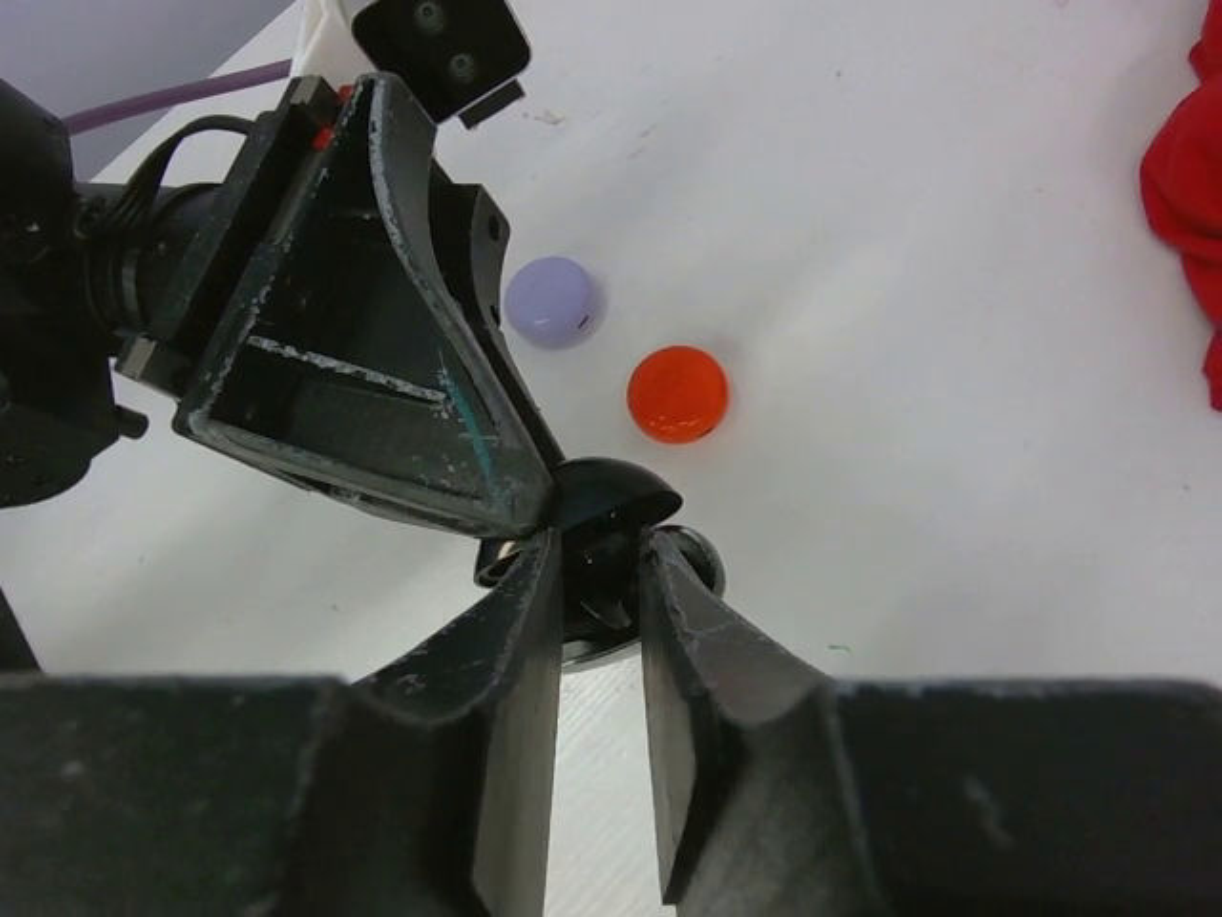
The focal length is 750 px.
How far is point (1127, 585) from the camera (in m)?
0.30
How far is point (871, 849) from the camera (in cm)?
3.0
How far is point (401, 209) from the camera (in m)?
0.17
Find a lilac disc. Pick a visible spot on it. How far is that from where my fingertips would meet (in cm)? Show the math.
Where the fingertips would meet: at (601, 545), depth: about 14.9 cm
Lilac disc: at (548, 297), depth: about 39.4 cm
Forward = object depth - fingertip depth = 39.4 - 14.9 = 24.5 cm
Right of the fingertips: about -3.1 cm
Down from the fingertips: about -10.3 cm
Straight-line distance = sqrt(forward^2 + right^2 + down^2) = sqrt(24.5^2 + (-3.1)^2 + (-10.3)^2) = 26.8 cm
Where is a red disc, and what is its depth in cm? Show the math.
Pixel: (676, 386)
Opposite edges: (629, 395), (728, 395)
Apparent span = 728 - 629 = 99 px
Physical span: about 4.7 cm
Distance = focal length * physical span / apparent span = 750 * 4.7 / 99 = 35.6 cm
